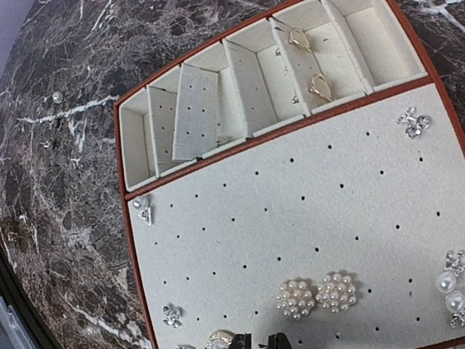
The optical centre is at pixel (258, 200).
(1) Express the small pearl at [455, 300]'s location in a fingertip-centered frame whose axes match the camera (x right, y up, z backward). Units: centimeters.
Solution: (6.1, 2.1, 2.3)
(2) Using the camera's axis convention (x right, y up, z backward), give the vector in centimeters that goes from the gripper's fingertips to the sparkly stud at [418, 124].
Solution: (5.3, 7.7, 1.2)
